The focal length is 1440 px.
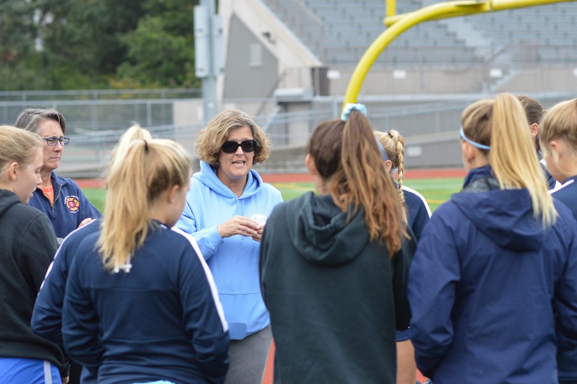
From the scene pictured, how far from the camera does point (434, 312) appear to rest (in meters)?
4.98

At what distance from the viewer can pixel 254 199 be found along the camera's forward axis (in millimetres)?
7437

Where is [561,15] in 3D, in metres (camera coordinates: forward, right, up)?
(68.06, 12.92, 8.35)

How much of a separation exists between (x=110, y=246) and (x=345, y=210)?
82 cm

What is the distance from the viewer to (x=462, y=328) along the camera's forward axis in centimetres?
516

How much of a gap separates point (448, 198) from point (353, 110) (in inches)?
985

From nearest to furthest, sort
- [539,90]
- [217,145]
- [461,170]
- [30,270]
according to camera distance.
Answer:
[30,270], [217,145], [461,170], [539,90]

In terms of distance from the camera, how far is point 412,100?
54156mm

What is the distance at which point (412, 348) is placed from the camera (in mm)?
7781

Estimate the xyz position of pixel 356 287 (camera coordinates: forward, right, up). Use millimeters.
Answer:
(5023, 237, -335)

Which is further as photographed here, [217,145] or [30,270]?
[217,145]

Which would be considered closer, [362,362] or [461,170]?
[362,362]

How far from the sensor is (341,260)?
4.96 m

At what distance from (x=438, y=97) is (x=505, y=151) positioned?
4952cm

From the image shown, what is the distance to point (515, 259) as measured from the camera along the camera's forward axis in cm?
509

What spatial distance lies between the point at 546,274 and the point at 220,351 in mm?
1215

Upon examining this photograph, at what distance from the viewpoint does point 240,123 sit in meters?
7.32

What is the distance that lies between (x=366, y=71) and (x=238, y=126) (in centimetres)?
1303

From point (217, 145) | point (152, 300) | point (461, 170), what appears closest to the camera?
point (152, 300)

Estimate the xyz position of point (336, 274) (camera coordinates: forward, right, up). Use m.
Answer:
(5.02, 0.17, -0.29)

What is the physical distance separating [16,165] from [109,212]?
1.18 m

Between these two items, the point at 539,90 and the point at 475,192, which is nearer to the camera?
the point at 475,192

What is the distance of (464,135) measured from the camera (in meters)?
5.41
